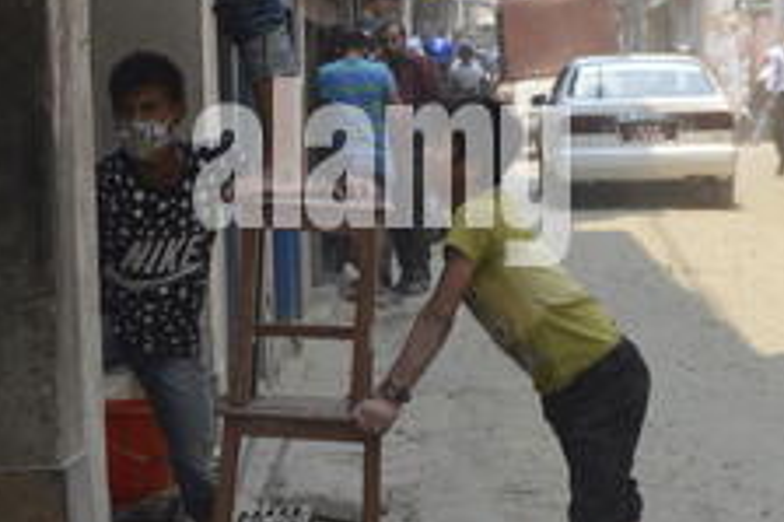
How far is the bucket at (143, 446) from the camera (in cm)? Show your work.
Endpoints: (131, 397), (142, 503)
Actual size: about 30.9 cm
Apparent size = sqrt((142 - 131)^2 + (503 - 397)^2) = 107 px
Focal length: about 2010 px
Depth = focal length * actual size / apparent size = 2010 * 30.9 / 107 = 580.5 cm
